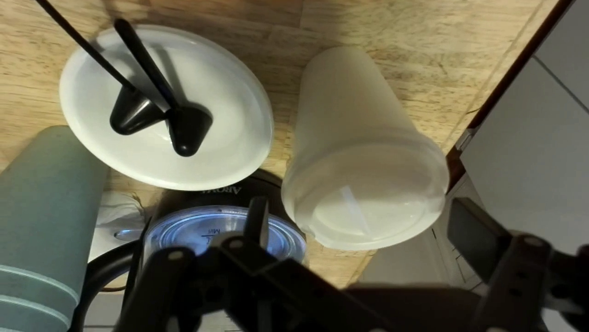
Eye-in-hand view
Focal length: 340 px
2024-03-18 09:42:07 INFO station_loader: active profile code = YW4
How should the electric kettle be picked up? Grip it by its handle and keep it level, since it may hold hot water.
I need to know which is nearer the camera, point (574, 168) or point (316, 175). It looks like point (316, 175) is nearer.
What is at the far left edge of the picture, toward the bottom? It looks like a stack of grey-green cups.
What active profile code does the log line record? The log line records the active profile code as YW4.
Has the white paper cup at (345, 97) got more than 3.2 in of space between it and the camera? yep
Find the depth of the point at (363, 196). The point at (363, 196) sits about 5.7 in away.
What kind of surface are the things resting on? A light wooden surface
Where along the depth axis is point (162, 223), counting from the camera? The depth is 11.5 in.
